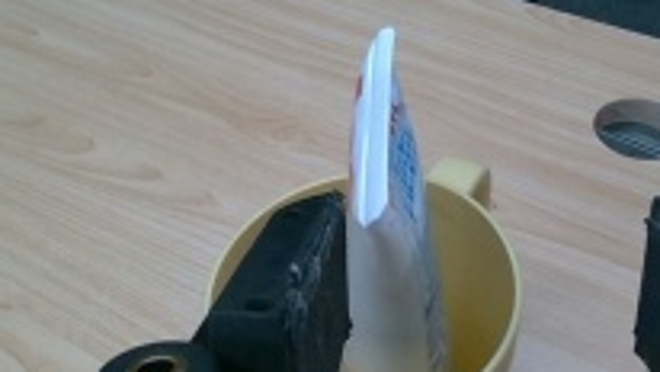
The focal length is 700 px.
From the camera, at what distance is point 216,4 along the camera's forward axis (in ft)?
1.608

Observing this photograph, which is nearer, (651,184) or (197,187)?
(651,184)

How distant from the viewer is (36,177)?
391mm

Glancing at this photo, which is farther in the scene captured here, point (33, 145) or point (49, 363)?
point (33, 145)

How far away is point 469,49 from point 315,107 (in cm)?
10.2

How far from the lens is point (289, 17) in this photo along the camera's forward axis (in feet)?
1.538

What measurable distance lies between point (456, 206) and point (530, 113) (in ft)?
0.617

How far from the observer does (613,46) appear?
0.411 meters

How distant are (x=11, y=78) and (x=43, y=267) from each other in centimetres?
16.1

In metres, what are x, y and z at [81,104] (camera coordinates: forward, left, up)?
(0.430, 0.140, 0.046)

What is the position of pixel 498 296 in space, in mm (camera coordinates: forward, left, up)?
(200, -50, -33)

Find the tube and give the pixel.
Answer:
[389, 213]

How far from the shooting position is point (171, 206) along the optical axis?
0.363 metres

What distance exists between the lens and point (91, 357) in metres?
0.307

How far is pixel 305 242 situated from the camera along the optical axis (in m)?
0.090

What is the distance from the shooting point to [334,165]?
369 mm

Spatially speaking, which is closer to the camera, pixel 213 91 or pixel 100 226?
pixel 100 226

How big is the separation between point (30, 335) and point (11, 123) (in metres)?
0.153
